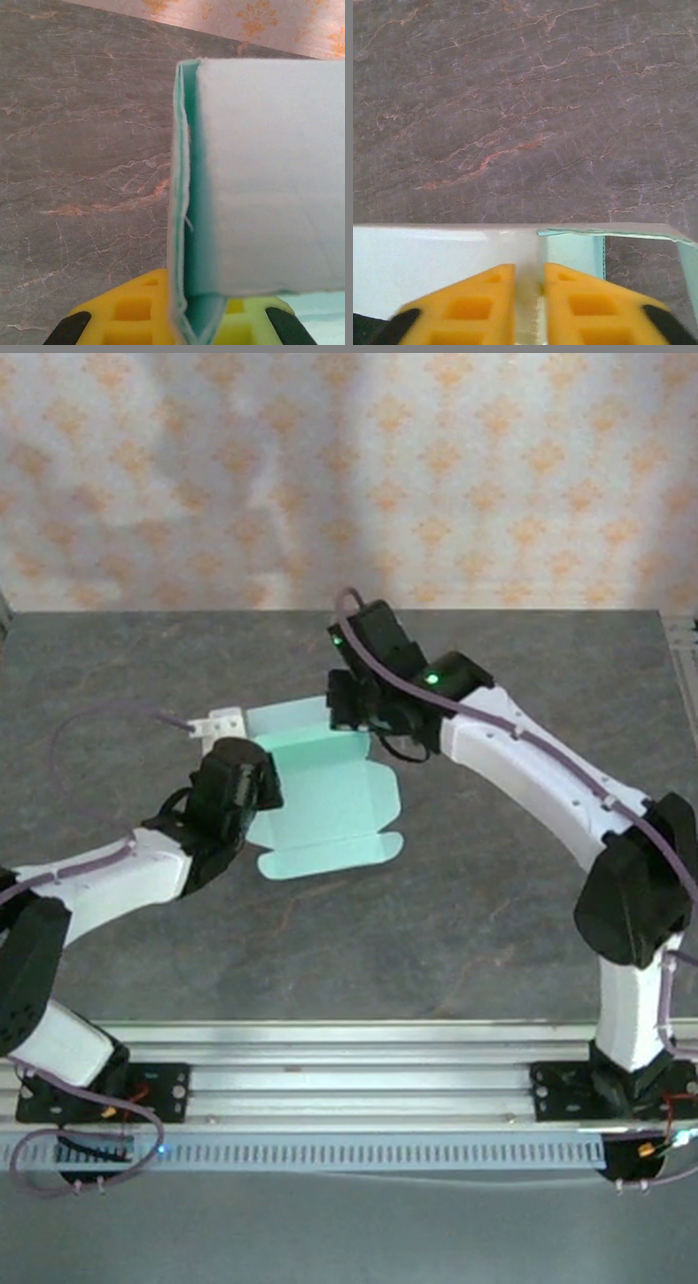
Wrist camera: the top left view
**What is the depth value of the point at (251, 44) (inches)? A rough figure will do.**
About 17 in.

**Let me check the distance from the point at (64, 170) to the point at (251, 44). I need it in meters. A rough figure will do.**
About 0.33 m apart.

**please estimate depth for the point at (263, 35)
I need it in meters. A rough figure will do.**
0.41 m from the camera.

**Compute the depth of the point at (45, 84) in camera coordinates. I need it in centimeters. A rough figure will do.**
I'd say 30 cm.

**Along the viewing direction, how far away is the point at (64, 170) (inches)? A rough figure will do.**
10 in from the camera.

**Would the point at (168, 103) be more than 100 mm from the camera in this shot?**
yep

